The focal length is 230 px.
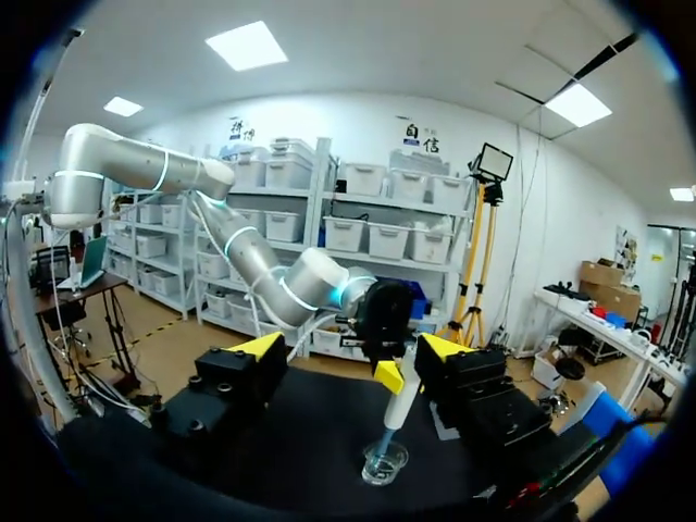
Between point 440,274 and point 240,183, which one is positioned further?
point 440,274

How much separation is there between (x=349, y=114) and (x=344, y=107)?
0.12m

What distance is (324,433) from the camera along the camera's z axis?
0.36 m

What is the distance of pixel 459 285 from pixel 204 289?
2.43 m

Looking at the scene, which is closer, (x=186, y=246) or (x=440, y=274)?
(x=440, y=274)

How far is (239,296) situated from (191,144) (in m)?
2.18

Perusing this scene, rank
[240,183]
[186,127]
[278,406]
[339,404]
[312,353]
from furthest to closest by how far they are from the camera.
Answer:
[186,127] > [312,353] > [240,183] > [339,404] > [278,406]

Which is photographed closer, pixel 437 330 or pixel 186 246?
pixel 437 330

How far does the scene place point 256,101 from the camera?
2140 mm

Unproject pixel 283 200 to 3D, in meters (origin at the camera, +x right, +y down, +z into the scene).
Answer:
(-0.674, -0.517, 2.121)

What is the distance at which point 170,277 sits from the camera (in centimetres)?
208.9

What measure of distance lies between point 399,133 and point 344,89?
0.81 m

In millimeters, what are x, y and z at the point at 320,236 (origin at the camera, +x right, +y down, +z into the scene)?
(-245, -132, 1724)

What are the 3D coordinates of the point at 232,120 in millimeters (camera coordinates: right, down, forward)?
(-1481, -1643, 2186)

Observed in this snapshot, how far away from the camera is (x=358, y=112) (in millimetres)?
2040

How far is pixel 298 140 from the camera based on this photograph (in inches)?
63.76

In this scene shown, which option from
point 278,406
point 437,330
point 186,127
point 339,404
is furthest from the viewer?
point 186,127

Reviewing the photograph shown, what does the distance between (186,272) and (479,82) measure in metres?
3.70

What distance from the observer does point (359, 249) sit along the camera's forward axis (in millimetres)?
1672

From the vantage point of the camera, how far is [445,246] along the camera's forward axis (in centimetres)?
153.4

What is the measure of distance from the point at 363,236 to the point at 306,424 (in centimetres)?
141.4

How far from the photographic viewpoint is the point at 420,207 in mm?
1555

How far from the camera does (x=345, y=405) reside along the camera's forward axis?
0.46 m
